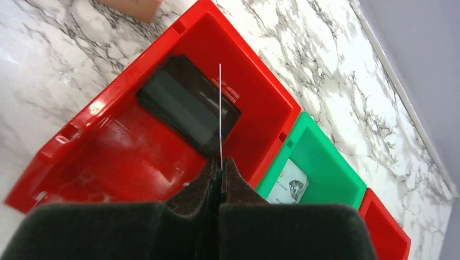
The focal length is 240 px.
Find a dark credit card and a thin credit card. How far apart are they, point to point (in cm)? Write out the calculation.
Dark credit card: pixel (186, 105), depth ≈ 21.7 cm
Thin credit card: pixel (219, 108), depth ≈ 22.9 cm
Difference in the image plane ≈ 3.0 cm
Depth difference = 22.9 - 21.7 = 1.2 cm
Straight-line distance = √(difference in the image plane² + depth difference²) = √(3.0² + 1.2²) = 3.2 cm
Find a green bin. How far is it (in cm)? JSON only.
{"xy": [325, 163], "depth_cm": 24.1}
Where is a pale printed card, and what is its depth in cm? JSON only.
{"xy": [287, 184], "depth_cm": 27.4}
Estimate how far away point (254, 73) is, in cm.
18.9
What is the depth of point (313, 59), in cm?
32.9
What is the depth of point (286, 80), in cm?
30.1
